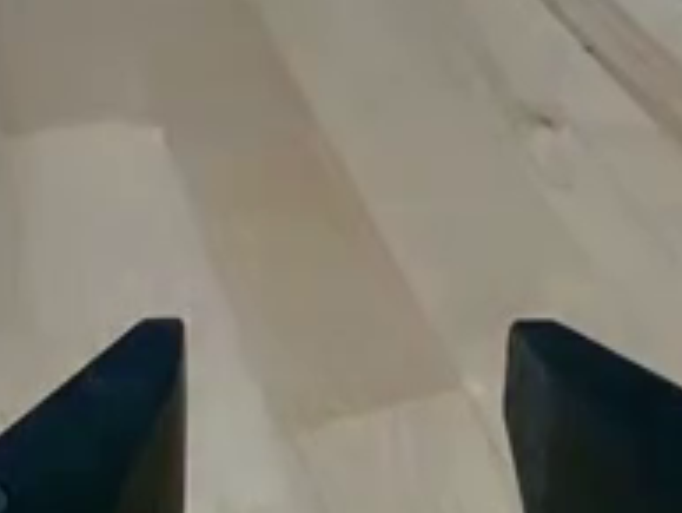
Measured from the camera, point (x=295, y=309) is 0.30 meters away.
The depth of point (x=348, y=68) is 0.37 meters.
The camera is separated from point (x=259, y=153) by 0.34 meters.
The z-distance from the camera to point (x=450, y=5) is 0.40 meters.
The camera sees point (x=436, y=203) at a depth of 0.32 meters.
